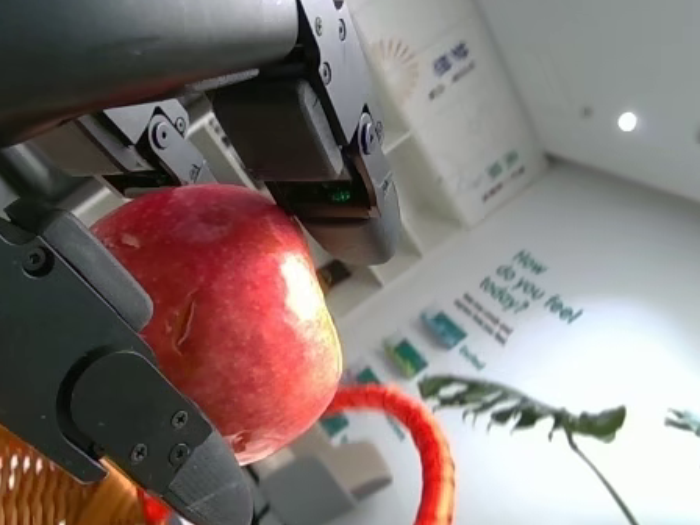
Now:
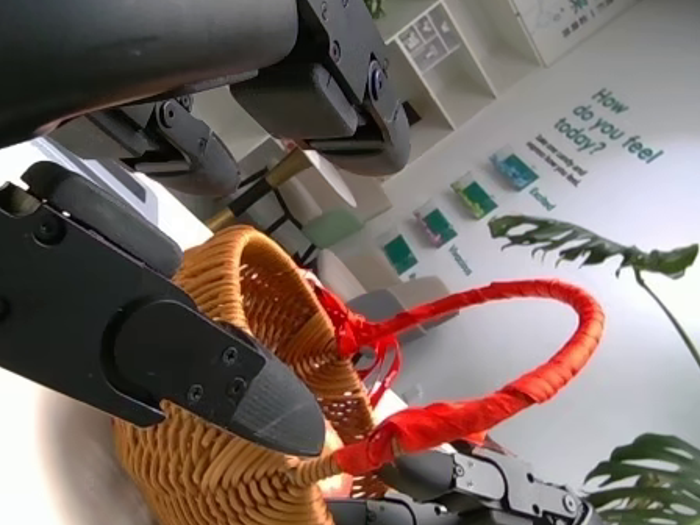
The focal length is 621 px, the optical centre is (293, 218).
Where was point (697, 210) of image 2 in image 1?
[620, 370]
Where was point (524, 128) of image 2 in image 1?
[451, 287]
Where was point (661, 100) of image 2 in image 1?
[576, 263]
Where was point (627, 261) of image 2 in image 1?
[558, 424]
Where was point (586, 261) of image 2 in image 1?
[518, 424]
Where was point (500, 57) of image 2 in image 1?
[425, 218]
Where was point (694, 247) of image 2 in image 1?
[621, 409]
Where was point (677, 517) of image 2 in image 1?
out of view
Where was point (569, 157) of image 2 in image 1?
[495, 315]
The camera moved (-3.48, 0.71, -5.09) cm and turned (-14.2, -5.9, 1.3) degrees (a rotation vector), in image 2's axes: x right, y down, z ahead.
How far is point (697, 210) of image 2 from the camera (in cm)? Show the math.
In image 1: (620, 370)
Lens distortion: small
Without the rotation = (620, 370) rotated by (14.2, 5.9, -1.3) degrees = (698, 209)
Disparity in x = 698 - 697 = 1 px, too small to triangulate
Depth: about 276.0 cm
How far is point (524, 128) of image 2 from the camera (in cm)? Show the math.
In image 1: (451, 287)
Lens distortion: small
Without the rotation = (451, 287) rotated by (14.2, 5.9, -1.3) degrees = (522, 127)
Disparity in x = 522 - 524 = -2 px, too small to triangulate
Depth: about 368.9 cm
